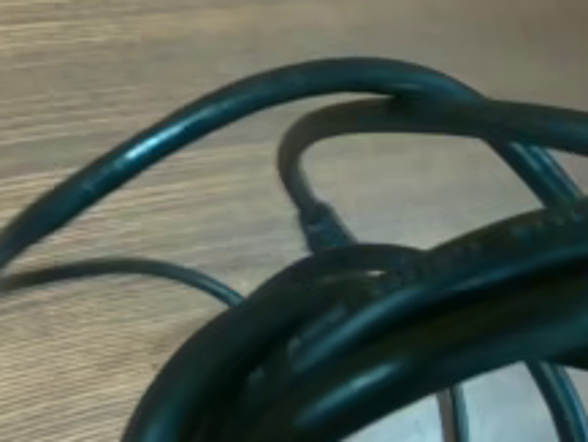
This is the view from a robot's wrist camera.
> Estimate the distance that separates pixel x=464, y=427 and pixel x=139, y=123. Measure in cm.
about 19.3 cm
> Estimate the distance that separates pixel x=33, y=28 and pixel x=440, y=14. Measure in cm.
about 20.8 cm
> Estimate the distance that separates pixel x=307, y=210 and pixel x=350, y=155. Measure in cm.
about 4.3 cm
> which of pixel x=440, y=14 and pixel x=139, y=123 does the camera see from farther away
pixel x=440, y=14
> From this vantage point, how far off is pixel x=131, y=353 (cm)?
about 33.6 cm
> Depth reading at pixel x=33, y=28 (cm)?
about 35.7 cm
